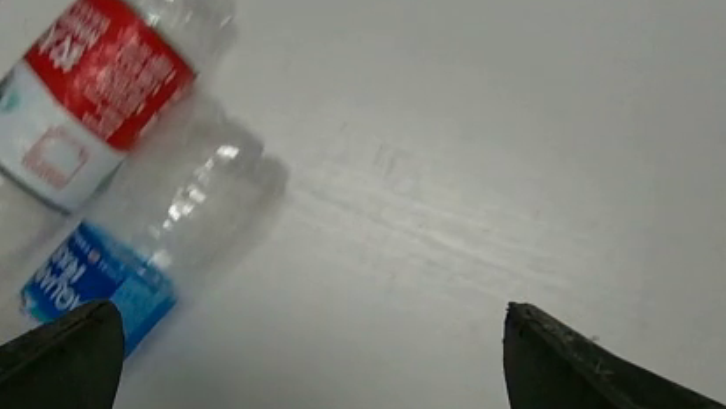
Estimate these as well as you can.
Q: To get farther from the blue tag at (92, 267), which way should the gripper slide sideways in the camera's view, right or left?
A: right
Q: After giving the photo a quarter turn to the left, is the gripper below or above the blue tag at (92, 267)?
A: above
